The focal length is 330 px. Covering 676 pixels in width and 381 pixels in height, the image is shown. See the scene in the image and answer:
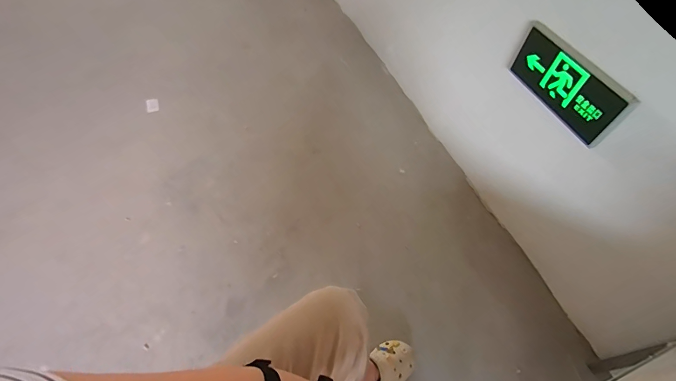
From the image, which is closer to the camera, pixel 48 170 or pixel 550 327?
pixel 550 327

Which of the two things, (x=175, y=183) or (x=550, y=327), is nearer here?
(x=550, y=327)

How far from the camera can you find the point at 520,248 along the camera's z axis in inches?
44.97

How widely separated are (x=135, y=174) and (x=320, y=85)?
94.8cm

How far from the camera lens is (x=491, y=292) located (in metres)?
1.078

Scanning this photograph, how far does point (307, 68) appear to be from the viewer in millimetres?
1774

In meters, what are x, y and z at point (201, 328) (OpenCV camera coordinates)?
(-0.406, 0.408, 0.995)

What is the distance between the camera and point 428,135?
146.2 cm

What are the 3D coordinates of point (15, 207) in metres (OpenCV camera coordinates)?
(-1.209, 0.064, 1.253)

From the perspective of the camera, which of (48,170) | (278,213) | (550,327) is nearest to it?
(550,327)

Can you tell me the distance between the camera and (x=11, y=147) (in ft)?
4.545

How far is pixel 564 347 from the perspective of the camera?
37.85 inches

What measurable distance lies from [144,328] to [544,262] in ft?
4.155

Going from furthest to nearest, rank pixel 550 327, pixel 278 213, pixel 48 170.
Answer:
1. pixel 48 170
2. pixel 278 213
3. pixel 550 327

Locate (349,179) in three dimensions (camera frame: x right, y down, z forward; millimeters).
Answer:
(46, -46, 1346)

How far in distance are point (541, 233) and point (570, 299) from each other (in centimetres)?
23.5

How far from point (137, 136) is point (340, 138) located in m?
0.914

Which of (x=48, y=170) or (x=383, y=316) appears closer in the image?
(x=383, y=316)

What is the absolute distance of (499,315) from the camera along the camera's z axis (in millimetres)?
1042

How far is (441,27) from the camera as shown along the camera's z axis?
1525 millimetres

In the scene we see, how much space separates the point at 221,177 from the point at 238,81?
2.102 feet

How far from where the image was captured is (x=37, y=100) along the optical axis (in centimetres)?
152.4

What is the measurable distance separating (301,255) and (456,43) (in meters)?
1.132
